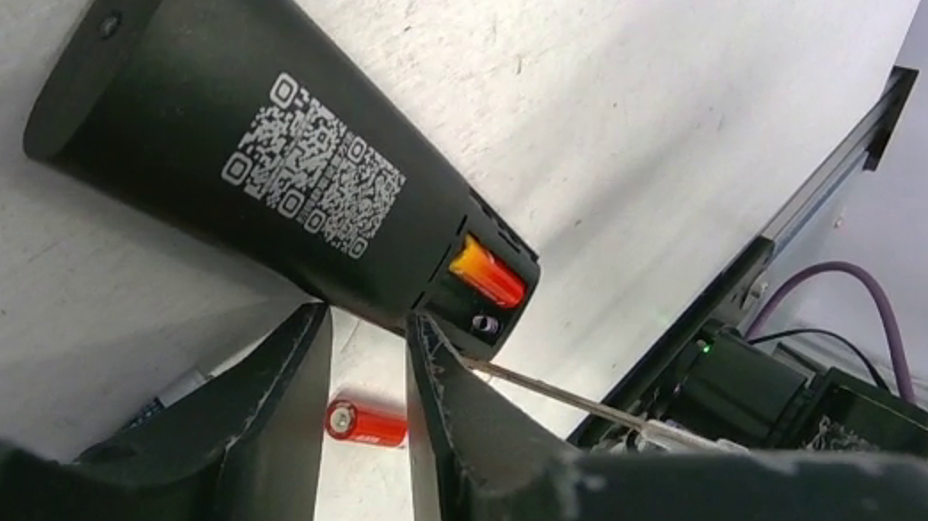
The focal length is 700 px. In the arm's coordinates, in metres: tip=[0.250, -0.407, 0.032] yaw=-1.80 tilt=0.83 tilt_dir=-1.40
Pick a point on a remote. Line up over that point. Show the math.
Remote: pixel (251, 121)
Spot straight below the gripper: (365, 325)
Offset right in the image ≈ -0.024 m
Offset up in the image ≈ 0.055 m
Image right, in the arm's axes = (cos(yaw), sin(yaw)) = (cos(-1.80), sin(-1.80)) = (-0.227, -0.974)
Image up, in the arm's axes = (-sin(yaw), cos(yaw)) = (0.974, -0.227)
Move = offset right * image right + offset up * image up = -0.024 * (-0.227, -0.974) + 0.055 * (0.974, -0.227) = (0.059, 0.011) m
Target = tip + move = (0.250, -0.407) + (0.059, 0.011) = (0.309, -0.396) m
Length of the move = sqrt(0.059^2 + 0.011^2) = 0.060 m
Already lined up (within 0.02 m)? 0.060 >= 0.02, so no
